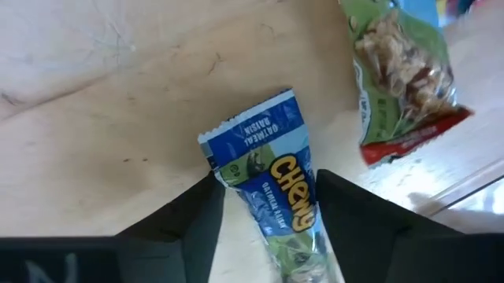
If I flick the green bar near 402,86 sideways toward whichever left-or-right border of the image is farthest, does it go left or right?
left
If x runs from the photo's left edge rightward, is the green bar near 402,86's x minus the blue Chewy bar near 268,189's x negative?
no
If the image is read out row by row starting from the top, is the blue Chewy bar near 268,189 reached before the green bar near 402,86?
no
